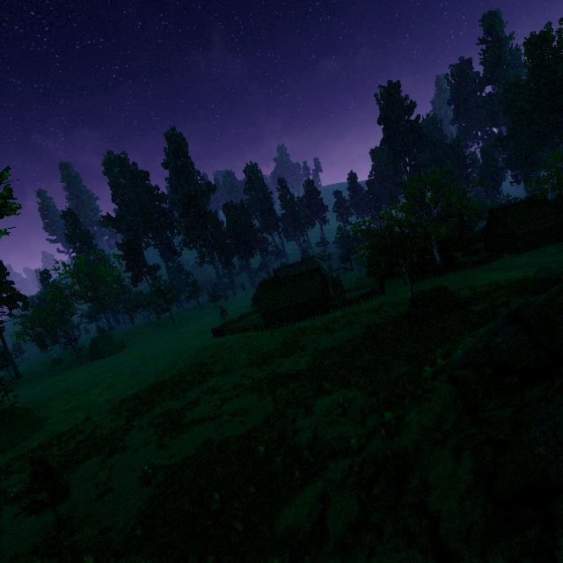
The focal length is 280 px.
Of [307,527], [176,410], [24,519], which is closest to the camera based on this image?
[307,527]

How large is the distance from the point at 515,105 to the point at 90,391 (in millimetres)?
120329

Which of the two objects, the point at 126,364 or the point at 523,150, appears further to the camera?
the point at 523,150

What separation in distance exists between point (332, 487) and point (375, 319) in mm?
24889

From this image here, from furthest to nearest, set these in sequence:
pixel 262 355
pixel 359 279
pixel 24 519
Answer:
pixel 359 279, pixel 262 355, pixel 24 519

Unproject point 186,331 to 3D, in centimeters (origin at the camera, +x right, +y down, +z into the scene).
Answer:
(-2253, 1184, 6706)

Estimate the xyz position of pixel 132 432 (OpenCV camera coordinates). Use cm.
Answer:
(-1216, 1230, 2295)

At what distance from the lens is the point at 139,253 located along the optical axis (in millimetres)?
74562

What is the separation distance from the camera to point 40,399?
42812mm

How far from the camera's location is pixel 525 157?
78750 mm

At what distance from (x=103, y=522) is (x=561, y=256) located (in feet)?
173

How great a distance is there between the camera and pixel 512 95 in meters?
78.9

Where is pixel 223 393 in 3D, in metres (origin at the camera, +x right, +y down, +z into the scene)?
(-5.05, 9.82, 24.66)

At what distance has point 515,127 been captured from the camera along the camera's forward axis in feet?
257

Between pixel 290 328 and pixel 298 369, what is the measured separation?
14636mm

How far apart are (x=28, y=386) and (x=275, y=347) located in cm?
5689

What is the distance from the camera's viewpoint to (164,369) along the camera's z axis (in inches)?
1511

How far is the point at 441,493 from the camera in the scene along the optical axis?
18.0 ft

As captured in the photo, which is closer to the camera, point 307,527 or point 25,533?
point 307,527

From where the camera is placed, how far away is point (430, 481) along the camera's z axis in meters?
5.95

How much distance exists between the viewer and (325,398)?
14.9 meters

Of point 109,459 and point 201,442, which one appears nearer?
point 201,442

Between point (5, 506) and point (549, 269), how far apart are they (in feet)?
104
